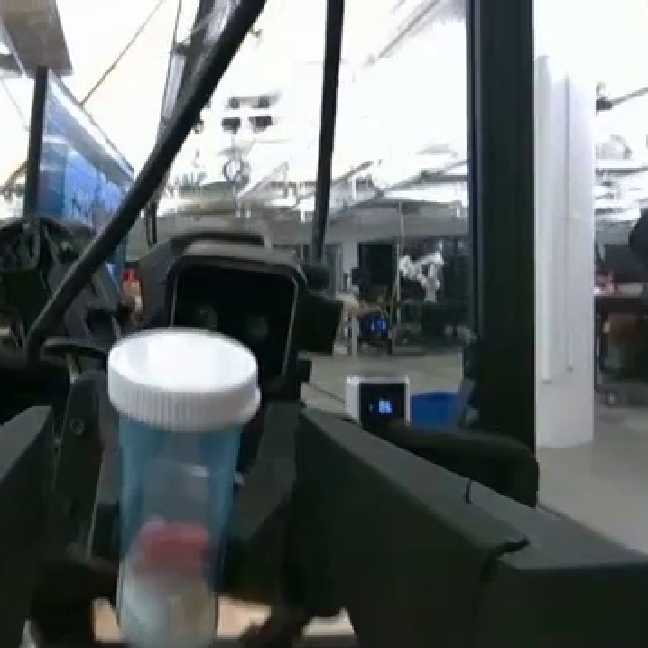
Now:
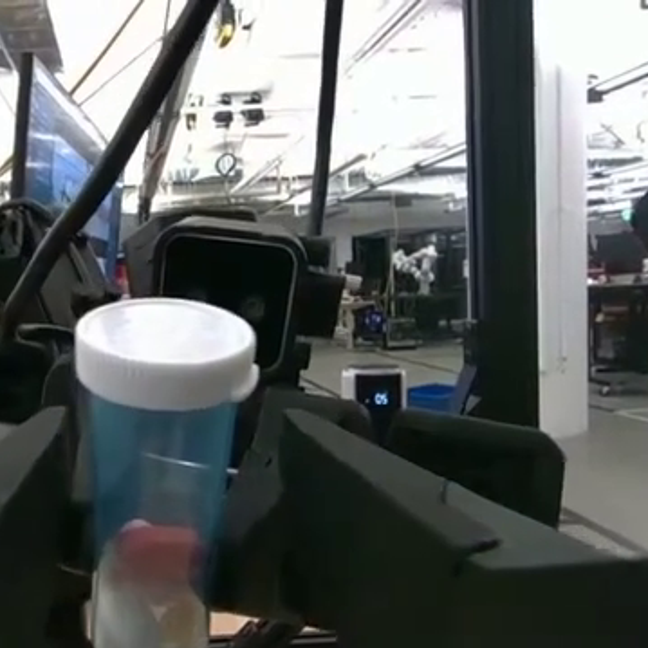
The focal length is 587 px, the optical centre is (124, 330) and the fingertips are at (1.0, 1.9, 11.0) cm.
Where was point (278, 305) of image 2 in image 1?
[281, 327]
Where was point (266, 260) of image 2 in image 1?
[269, 286]
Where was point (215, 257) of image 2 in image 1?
[223, 281]
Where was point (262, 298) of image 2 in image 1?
[265, 319]
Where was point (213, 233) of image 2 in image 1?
[222, 261]
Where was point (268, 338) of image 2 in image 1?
[270, 357]
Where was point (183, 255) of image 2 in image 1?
[193, 279]
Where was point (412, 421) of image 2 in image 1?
[401, 436]
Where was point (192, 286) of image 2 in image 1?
[201, 305]
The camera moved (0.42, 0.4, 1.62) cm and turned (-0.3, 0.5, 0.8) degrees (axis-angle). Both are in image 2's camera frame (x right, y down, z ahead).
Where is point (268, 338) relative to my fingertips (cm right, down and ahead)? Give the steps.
Same point in image 1: (270, 357)
Lens distortion: small, but the parallax is too slight for a reliable depth
Estimated depth: about 18.7 cm
Right of the camera = (x - centre x) * depth / focal length = (268 - 124) * 18.7 / 587 = 4.6 cm
Down from the camera = (y - centre y) * depth / focal length = (338 - 330) * 18.7 / 587 = 0.3 cm
Offset = (right, down, depth) - fingertips = (4.6, 0.3, 18.7) - (1.0, 1.9, 11.0) = (3.6, -1.6, 7.7) cm
Would the fingertips close on that exact spot? no
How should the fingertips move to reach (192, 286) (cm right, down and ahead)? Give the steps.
Same point in image 1: (201, 305)
Lens distortion: small
Without the rotation = (201, 305) rotated by (0.3, -0.5, -0.8) degrees = (195, 301)
Parallax in y = 301 - 286 = 15 px
Pixels from centre = 301 - 330 = -29 px
Depth = (focal length * move down - pixels from centre * move ahead) / parallax = (587 * 0.4 - (-29) * 1.62) / 15 = (234.8 - (-46.98)) / 15 = 281.78 / 15 = 18.8 cm
Right of the camera = (x - centre x) * depth / focal length = (192 - 124) * 18.8 / 587 = 2.2 cm
Down from the camera = (y - centre y) * depth / focal length = (286 - 330) * 18.8 / 587 = -1.4 cm
Offset = (right, down, depth) - fingertips = (2.2, -1.4, 18.8) - (1.0, 1.9, 11.0) = (1.2, -3.3, 7.8) cm
Would the fingertips close on that exact spot? no
